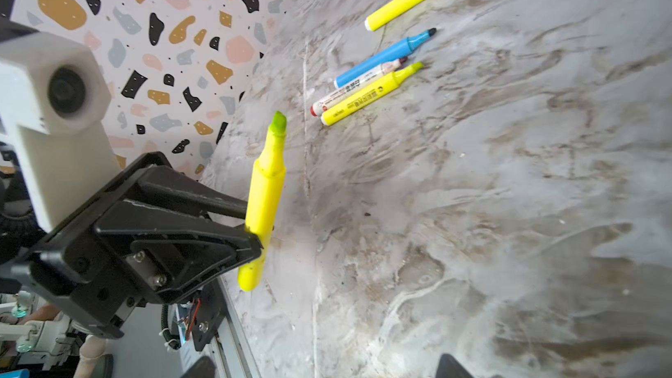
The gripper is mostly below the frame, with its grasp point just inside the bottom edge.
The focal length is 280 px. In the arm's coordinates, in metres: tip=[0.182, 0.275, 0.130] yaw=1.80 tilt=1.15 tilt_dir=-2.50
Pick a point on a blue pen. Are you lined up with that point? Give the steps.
Blue pen: at (409, 44)
Where the gripper would land, going straight down: (450, 373)
Error right in the picture ≈ 0.031 m (as if seen from straight overhead; perspective puts the point's pixel left of the landing spot)
Error up in the picture ≈ 0.265 m
Picture right, in the arm's axes = (cos(yaw), sin(yaw)) = (cos(1.80), sin(1.80)) = (-0.227, 0.974)
Picture up, in the arm's axes = (-sin(yaw), cos(yaw)) = (-0.974, -0.227)
Move = error right * picture right + error up * picture up = 0.031 * (-0.227, 0.974) + 0.265 * (-0.974, -0.227) = (-0.265, -0.030) m
New position = tip + move = (0.182, 0.275) + (-0.265, -0.030) = (-0.083, 0.245) m
Length of the move = sqrt((-0.265)^2 + (-0.030)^2) = 0.267 m
Lined up (within 0.02 m)? 0.267 >= 0.02, so no
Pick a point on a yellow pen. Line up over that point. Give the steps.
Yellow pen: at (393, 80)
Where the gripper would land, going straight down: (450, 373)
Error right in the picture ≈ 0.008 m (as if seen from straight overhead; perspective puts the point's pixel left of the landing spot)
Error up in the picture ≈ 0.236 m
Picture right, in the arm's axes = (cos(yaw), sin(yaw)) = (cos(1.80), sin(1.80)) = (-0.227, 0.974)
Picture up, in the arm's axes = (-sin(yaw), cos(yaw)) = (-0.974, -0.227)
Move = error right * picture right + error up * picture up = 0.008 * (-0.227, 0.974) + 0.236 * (-0.974, -0.227) = (-0.232, -0.046) m
New position = tip + move = (0.182, 0.275) + (-0.232, -0.046) = (-0.050, 0.229) m
Length of the move = sqrt((-0.232)^2 + (-0.046)^2) = 0.237 m
Lined up already (within 0.02 m)? 0.237 >= 0.02, so no
